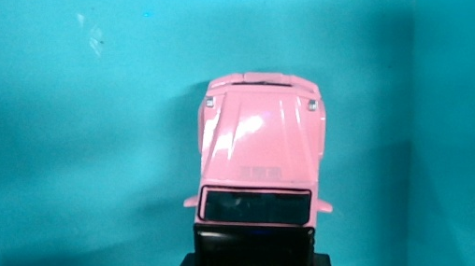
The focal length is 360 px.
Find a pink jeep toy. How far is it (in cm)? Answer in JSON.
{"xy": [263, 119], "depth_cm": 14.8}
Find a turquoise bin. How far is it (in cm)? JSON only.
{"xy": [433, 28], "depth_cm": 17.5}
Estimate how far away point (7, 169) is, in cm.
15.0
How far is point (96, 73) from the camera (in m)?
0.147
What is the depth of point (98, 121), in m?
0.154
